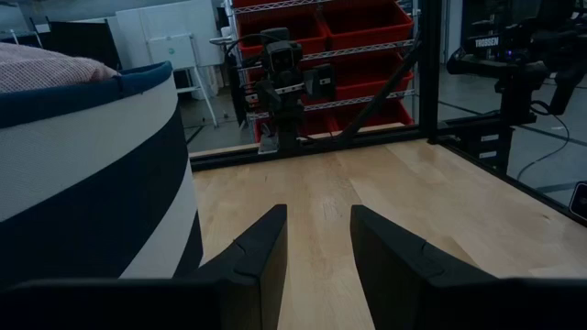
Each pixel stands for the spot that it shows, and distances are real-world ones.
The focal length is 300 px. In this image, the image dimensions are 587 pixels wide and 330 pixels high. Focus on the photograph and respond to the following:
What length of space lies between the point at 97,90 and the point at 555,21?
87.4cm

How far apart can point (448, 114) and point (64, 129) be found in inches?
154.15

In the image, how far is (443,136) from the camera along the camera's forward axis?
749mm

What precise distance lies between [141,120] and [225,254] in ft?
0.46

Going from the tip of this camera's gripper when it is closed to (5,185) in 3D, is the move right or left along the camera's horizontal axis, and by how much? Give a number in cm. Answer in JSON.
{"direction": "left", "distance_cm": 10.5}

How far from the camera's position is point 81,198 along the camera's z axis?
13.0cm

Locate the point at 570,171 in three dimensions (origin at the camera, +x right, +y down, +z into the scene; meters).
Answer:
(1.845, 0.027, 1.966)

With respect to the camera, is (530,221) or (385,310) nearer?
(385,310)

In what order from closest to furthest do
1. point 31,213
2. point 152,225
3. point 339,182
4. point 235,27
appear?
1. point 31,213
2. point 152,225
3. point 339,182
4. point 235,27

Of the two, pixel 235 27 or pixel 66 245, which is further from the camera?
pixel 235 27

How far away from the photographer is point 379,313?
0.272ft

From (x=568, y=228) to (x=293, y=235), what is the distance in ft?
1.17

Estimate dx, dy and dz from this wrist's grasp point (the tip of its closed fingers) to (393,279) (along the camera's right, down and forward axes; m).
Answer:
(0.014, 0.009, -0.036)

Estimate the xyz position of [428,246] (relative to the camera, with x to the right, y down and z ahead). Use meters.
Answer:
(0.033, 0.019, 0.073)

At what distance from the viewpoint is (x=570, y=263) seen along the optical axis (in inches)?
12.59

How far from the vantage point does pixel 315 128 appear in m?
2.18

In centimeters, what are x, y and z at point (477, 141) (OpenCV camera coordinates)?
(47.4, -6.8, 76.8)

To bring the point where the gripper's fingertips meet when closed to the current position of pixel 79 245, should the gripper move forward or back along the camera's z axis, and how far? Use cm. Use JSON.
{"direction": "forward", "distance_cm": 2.1}

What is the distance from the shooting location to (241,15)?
76.23 inches

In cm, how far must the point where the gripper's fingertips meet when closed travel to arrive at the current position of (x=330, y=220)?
36.3

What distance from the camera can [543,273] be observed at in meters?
0.31

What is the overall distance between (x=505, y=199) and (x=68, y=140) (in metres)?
0.54

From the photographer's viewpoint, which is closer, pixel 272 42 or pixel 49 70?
pixel 49 70

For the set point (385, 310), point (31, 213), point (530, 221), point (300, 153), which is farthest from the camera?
point (300, 153)

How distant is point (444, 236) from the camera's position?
1.277ft

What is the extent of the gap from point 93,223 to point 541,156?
288.3 centimetres

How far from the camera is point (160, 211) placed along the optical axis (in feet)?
0.71
